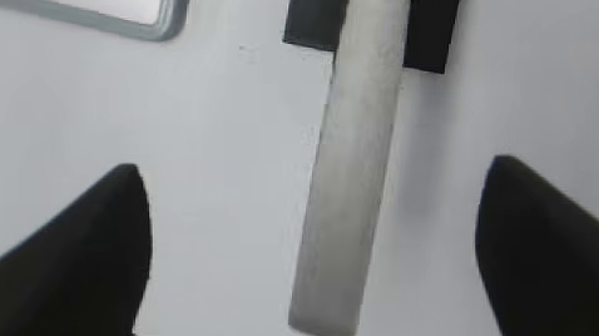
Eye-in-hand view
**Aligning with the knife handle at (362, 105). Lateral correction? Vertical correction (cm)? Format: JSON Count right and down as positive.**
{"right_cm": 1.3, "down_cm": -0.2}

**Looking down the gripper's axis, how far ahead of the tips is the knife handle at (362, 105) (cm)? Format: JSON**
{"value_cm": 4.1}

